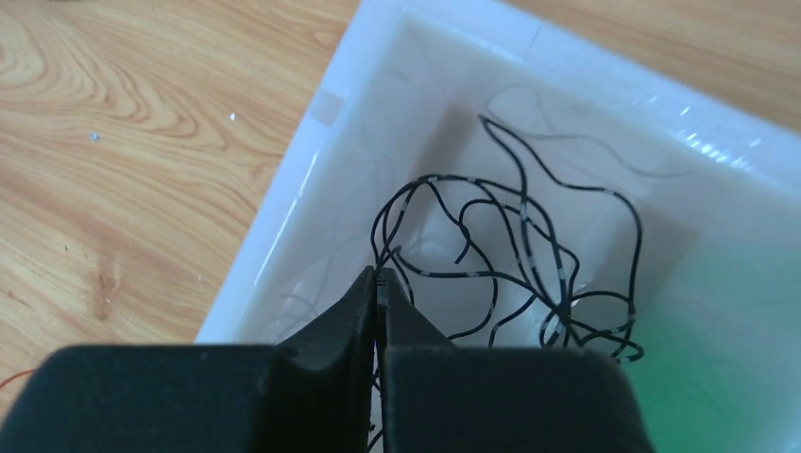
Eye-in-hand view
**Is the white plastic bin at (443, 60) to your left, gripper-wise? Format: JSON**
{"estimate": false}

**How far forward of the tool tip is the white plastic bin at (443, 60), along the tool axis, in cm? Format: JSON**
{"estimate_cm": 0.9}

